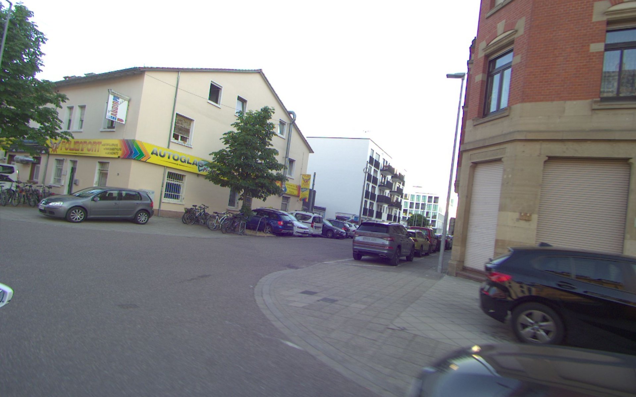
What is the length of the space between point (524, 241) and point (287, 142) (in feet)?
77.4

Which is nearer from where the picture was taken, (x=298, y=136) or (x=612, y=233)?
(x=612, y=233)

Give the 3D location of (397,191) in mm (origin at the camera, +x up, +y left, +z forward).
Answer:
(3342, -16656, 69491)

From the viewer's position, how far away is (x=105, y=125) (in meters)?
19.9

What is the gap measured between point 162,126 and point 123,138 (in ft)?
7.17

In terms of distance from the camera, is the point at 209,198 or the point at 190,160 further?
the point at 209,198

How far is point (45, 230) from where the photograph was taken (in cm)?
1039

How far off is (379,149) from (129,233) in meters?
52.3

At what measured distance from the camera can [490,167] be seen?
10.7 m

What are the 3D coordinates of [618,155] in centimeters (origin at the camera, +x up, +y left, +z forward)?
(127, -770, 840)

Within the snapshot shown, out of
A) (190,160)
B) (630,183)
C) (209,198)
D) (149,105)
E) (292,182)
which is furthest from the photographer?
(292,182)

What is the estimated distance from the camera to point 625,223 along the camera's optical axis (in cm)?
841

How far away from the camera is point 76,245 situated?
825 cm

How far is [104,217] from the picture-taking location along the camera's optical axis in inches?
534

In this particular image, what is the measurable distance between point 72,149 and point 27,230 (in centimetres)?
1354

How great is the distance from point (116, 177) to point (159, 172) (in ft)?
7.35

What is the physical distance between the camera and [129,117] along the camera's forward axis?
18.4 meters

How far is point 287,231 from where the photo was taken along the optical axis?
20.5m

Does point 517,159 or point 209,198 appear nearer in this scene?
point 517,159

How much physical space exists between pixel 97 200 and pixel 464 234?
46.2ft

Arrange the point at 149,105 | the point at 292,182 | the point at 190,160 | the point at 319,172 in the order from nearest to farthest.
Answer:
the point at 149,105 < the point at 190,160 < the point at 292,182 < the point at 319,172

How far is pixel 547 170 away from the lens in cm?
931

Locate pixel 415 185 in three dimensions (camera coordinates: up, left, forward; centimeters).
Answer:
(284, -1308, 4471)
